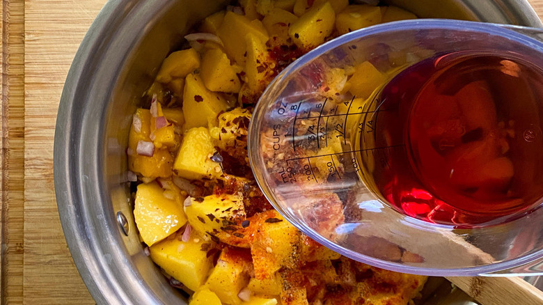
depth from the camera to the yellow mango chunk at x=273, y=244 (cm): 27.7
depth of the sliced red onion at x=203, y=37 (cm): 29.6
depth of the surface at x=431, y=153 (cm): 27.6
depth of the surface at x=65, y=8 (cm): 29.7
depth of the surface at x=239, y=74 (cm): 29.5
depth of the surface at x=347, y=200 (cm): 26.7
